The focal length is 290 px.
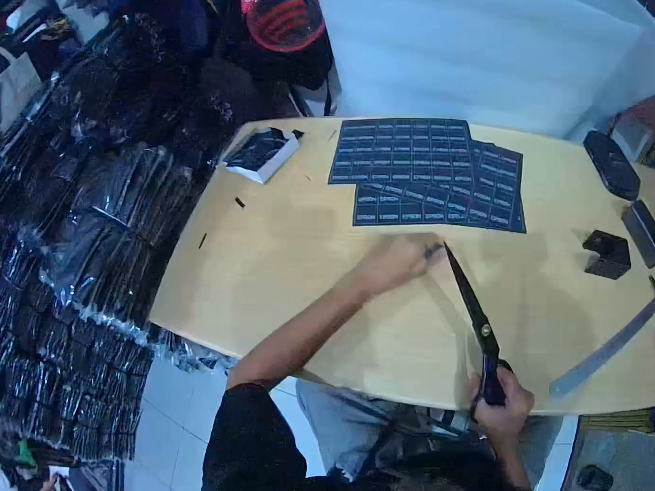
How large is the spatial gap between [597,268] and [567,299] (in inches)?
3.43

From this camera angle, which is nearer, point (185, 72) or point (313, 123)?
point (313, 123)

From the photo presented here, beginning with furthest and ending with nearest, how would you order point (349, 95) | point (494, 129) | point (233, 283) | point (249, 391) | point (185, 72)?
1. point (185, 72)
2. point (349, 95)
3. point (494, 129)
4. point (233, 283)
5. point (249, 391)

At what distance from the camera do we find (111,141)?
0.679m

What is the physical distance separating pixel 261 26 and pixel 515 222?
782 millimetres

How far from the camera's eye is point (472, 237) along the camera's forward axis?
0.429 m

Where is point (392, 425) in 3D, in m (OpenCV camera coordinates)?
(0.135, 0.388, 0.536)

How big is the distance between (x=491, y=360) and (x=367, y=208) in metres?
0.329

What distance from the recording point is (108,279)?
45.2 centimetres

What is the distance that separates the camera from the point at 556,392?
0.284 m

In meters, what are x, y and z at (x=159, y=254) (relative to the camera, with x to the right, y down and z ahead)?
(-0.367, 0.017, 0.561)

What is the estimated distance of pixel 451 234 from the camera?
44.4cm

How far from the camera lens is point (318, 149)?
2.070 ft

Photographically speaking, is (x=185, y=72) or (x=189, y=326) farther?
(x=185, y=72)

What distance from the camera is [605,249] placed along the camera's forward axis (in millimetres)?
329

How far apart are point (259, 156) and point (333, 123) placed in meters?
0.205

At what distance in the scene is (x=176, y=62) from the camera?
753mm

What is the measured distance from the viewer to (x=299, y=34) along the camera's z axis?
64.8 centimetres

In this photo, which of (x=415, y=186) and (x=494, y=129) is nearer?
(x=415, y=186)

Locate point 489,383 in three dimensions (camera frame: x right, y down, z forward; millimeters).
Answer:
(197, 169, 289)

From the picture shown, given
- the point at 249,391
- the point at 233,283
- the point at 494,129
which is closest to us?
the point at 249,391

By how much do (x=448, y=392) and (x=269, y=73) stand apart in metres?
1.073

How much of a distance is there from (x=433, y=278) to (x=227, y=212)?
437 millimetres
